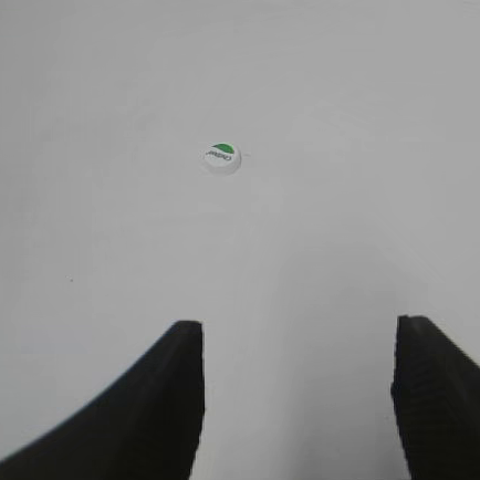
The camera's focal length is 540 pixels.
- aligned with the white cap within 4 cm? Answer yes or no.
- no
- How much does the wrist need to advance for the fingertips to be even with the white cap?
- That'd be 36.7 cm.
